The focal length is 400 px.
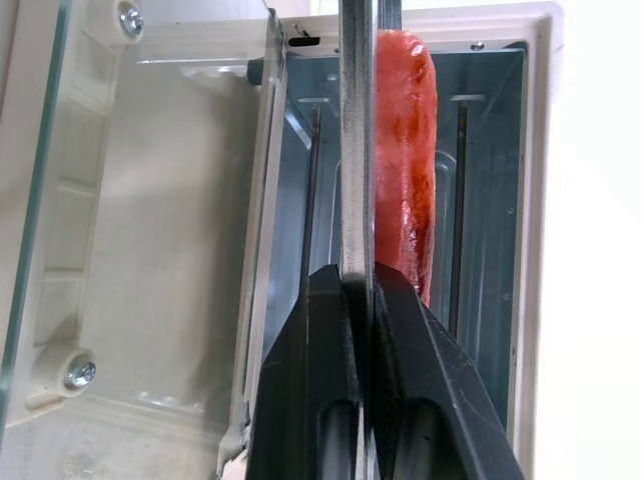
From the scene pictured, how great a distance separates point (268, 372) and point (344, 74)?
0.055m

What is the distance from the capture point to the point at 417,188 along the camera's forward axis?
3.80 inches

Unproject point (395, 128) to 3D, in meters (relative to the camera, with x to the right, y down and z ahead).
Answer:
(0.019, -0.027, 0.094)

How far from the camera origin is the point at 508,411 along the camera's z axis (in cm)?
21.1

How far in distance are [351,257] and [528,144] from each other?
0.184 m

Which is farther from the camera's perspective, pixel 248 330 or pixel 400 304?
pixel 248 330

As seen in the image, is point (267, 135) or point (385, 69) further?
point (267, 135)

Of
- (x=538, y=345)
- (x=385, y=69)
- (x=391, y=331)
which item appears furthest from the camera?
(x=538, y=345)

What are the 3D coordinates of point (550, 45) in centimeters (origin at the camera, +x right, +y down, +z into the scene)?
(12.5, -10.3, 20.8)

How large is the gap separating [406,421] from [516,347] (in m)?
0.182

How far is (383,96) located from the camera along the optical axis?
95 mm

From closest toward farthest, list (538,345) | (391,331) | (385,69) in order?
(391,331) → (385,69) → (538,345)

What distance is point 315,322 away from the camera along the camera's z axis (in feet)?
0.220

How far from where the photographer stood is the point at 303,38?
245 mm

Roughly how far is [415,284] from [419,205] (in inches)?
0.81

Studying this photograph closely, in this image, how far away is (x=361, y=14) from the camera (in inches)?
2.80

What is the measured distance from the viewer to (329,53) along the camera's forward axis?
25.6 cm

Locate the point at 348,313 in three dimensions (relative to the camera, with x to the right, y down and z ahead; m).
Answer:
(0.006, 0.013, 0.071)

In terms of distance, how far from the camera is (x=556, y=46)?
20.7 cm

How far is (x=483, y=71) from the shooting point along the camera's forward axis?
0.789ft

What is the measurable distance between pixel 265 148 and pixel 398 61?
15.1 cm

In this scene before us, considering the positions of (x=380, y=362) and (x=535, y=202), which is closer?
(x=380, y=362)

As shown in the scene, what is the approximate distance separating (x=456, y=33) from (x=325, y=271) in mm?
217
